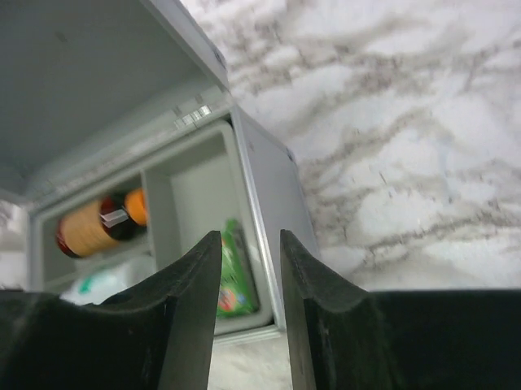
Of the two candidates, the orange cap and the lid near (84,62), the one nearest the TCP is the orange cap.
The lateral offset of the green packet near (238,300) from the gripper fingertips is 1.0 cm to the left.
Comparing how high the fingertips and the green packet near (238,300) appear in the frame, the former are higher.
